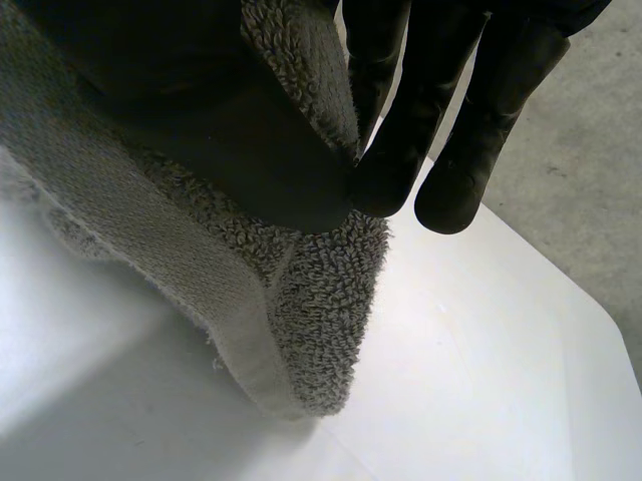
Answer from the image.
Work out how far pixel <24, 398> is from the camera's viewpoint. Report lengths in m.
approx. 0.152m
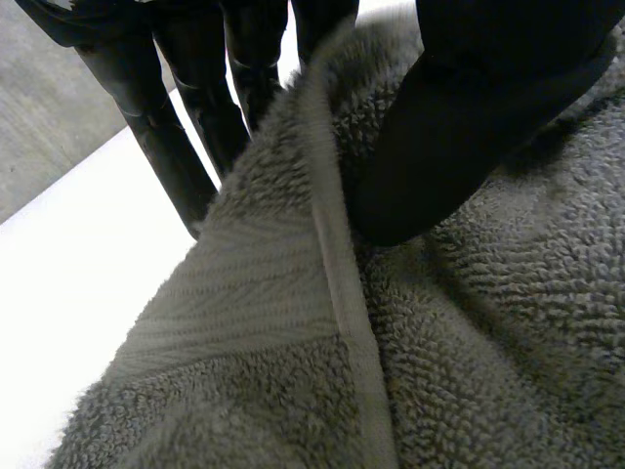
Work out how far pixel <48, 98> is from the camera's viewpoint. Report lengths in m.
approx. 0.455m
